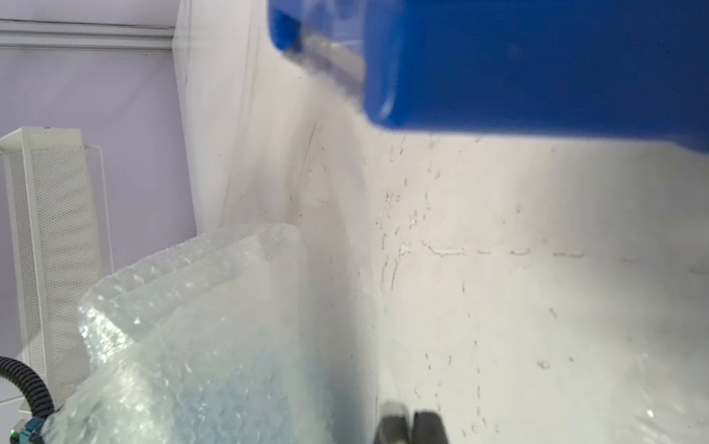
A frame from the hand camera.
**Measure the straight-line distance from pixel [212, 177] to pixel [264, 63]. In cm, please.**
around 28.5cm

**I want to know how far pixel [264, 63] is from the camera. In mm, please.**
around 327mm

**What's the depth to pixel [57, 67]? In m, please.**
around 0.764m

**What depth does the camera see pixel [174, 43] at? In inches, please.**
around 29.7in

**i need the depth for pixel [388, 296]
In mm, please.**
around 202mm

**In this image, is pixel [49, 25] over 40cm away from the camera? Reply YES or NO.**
YES

